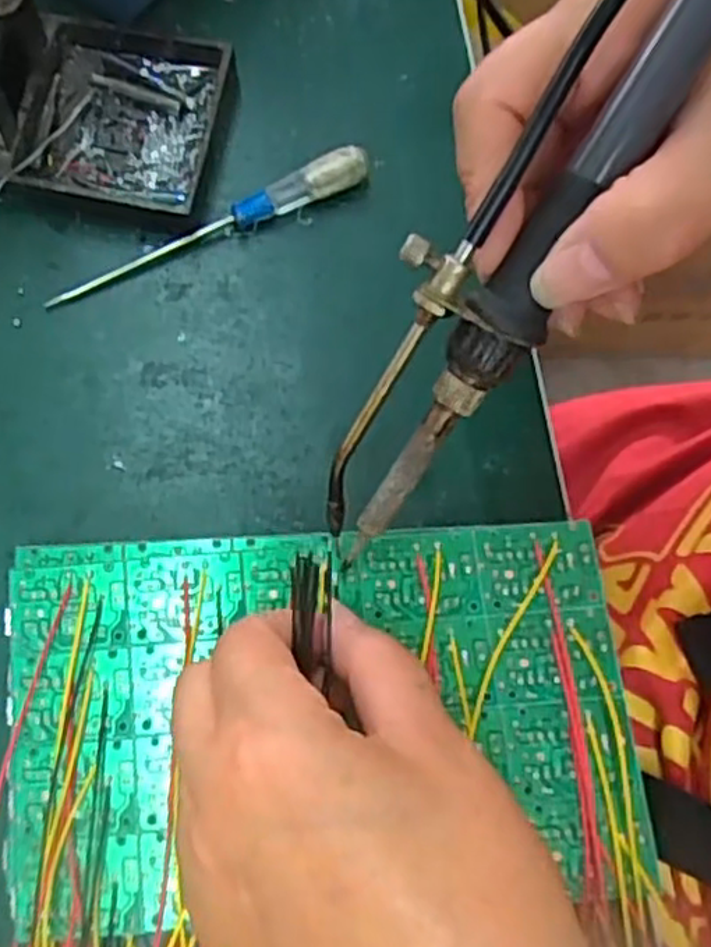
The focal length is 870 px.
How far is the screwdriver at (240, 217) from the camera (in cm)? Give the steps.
Edge pixels: (50, 309), (367, 152)
Actual size across the line of sight ≈ 12.9 cm
Apparent size = √((367 - 50)² + (309 - 152)²) = 354 px
Distance from the camera = focal length × actual size / apparent size = 870 × 12.9 / 354 = 31.7 cm
